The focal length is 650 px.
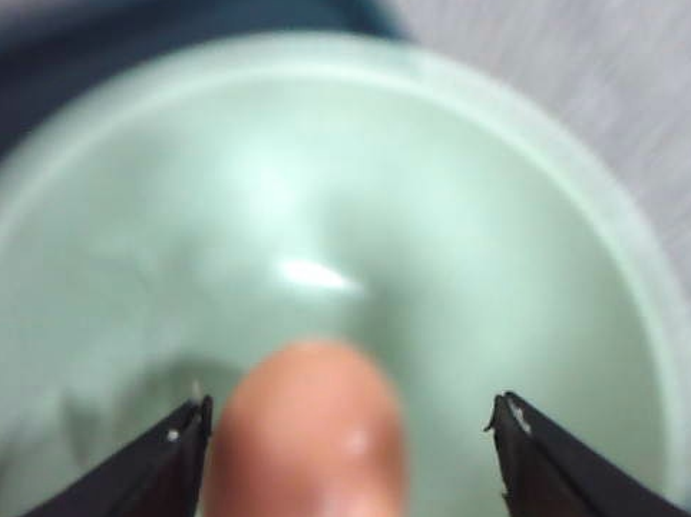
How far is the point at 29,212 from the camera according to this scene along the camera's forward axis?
4.58 inches

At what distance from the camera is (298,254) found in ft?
0.567

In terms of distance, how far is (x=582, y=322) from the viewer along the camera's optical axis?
0.482 feet

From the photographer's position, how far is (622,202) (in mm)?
223

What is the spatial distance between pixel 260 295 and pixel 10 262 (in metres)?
0.068

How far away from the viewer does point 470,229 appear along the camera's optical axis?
0.159 m

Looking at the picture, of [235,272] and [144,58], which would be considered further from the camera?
[144,58]

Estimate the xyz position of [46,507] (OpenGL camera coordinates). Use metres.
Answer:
(-0.039, -0.033, -0.087)

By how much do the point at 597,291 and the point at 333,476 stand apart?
0.240ft

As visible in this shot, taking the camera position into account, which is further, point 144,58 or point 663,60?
point 663,60

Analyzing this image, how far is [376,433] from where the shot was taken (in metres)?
0.116

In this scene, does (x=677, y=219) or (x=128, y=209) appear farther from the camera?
(x=677, y=219)

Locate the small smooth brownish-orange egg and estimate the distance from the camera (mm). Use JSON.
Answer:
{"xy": [304, 474], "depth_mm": 110}

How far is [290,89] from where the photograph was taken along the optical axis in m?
0.137

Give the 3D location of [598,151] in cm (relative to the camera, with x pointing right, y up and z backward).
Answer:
(8.8, 3.8, -22.7)

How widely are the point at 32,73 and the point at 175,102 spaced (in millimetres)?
81

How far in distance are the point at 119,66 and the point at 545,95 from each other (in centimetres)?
14.0

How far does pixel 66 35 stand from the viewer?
0.611ft
